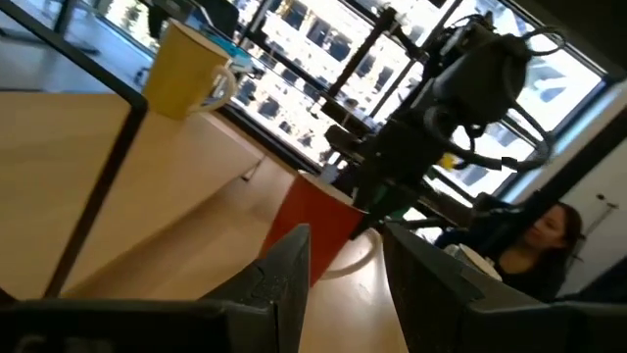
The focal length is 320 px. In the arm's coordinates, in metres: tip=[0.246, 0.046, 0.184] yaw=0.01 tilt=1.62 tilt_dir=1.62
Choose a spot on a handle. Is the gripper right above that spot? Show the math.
Handle: at (220, 70)
Where the gripper would land: below the picture
Gap right in the picture ~ -0.165 m
Gap up in the picture ~ 0.382 m
Picture right, in the arm's axes = (cos(yaw), sin(yaw)) = (cos(0.01), sin(0.01)) = (1.000, 0.010)
Picture up, in the arm's axes = (-sin(yaw), cos(yaw)) = (-0.010, 1.000)
Move = gap right * picture right + gap up * picture up = -0.165 * (1.000, 0.010) + 0.382 * (-0.010, 1.000) = (-0.169, 0.380) m
Goal = tip + move = (0.246, 0.046) + (-0.169, 0.380) = (0.077, 0.426) m
Distance to move = sqrt((-0.169)**2 + 0.380**2) = 0.416 m
Lined up (within 0.02 m)? 0.416 >= 0.02, so no
